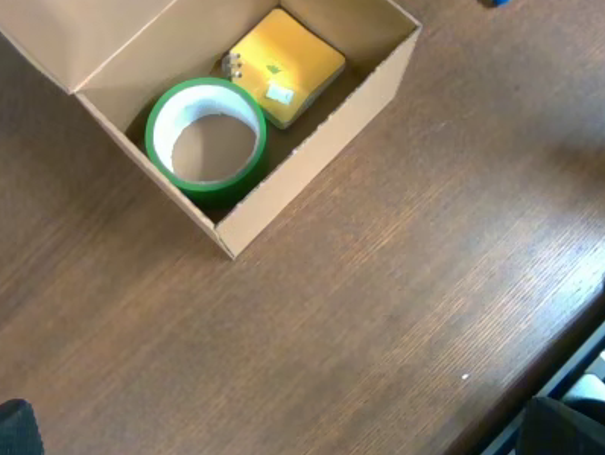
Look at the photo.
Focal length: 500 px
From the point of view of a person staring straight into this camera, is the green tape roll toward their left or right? right
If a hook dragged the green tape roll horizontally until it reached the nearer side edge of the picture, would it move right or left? left
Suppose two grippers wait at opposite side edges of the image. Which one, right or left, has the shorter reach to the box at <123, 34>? left
